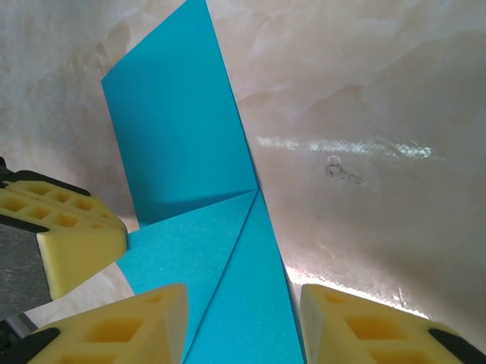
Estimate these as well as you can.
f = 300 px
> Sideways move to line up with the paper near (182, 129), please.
0.032 metres to the left
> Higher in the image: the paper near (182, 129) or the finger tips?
the paper near (182, 129)
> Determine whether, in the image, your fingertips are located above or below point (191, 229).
below
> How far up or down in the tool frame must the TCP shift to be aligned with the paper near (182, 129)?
0.031 metres up
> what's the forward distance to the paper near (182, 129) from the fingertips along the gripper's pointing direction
0.085 metres
